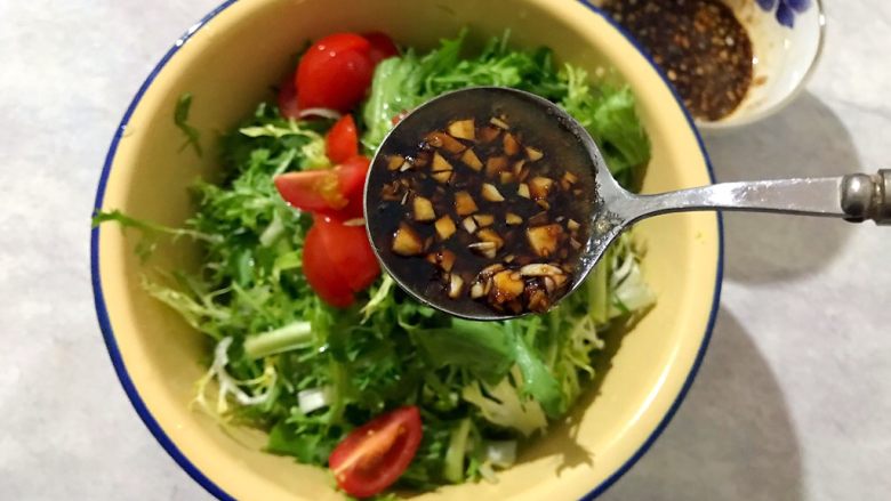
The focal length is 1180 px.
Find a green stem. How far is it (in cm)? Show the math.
Location: (279, 340)
Edge pixels: (245, 350), (311, 330)
Apparent size = sqrt((311 - 245)**2 + (350 - 330)**2) = 69 px
Physical size ~ 2.3 cm
Distance from the camera = focal length * physical size / apparent size = 1180 * 2.3 / 69 = 39.3 cm
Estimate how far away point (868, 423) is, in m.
0.431
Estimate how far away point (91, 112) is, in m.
0.464
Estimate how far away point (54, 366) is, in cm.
43.4
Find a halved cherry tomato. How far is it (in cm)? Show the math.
Location: (327, 188)
Edge pixels: (279, 192), (363, 186)
Apparent size = sqrt((363 - 279)**2 + (192 - 186)**2) = 84 px
Physical size ~ 2.8 cm
Distance from the camera = focal length * physical size / apparent size = 1180 * 2.8 / 84 = 39.3 cm
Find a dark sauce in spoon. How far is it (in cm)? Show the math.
Location: (482, 207)
Edge pixels: (370, 175), (587, 236)
Apparent size = sqrt((587 - 370)**2 + (236 - 175)**2) = 225 px
Physical size ~ 6.9 cm
Distance from the camera = focal length * physical size / apparent size = 1180 * 6.9 / 225 = 36.2 cm
